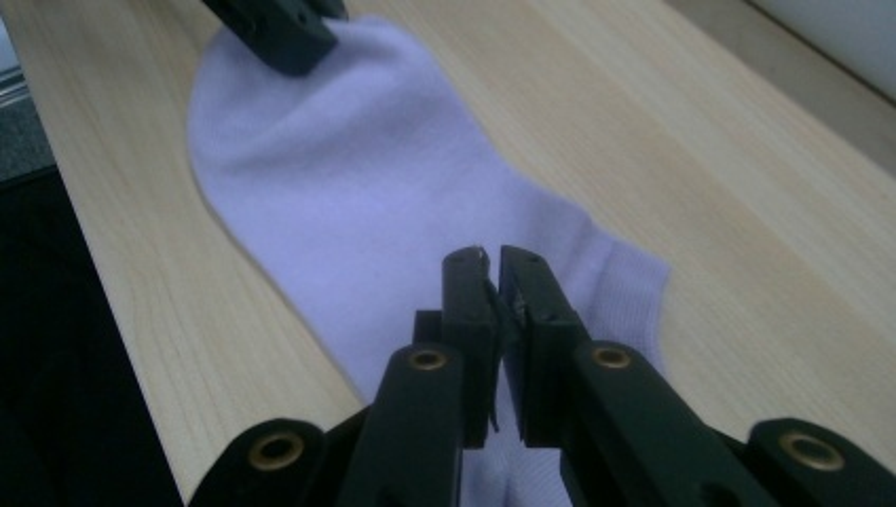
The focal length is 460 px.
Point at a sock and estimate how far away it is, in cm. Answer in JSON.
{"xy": [360, 180], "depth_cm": 15.8}
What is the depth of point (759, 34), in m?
0.19
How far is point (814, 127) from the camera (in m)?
0.17
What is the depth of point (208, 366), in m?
0.13
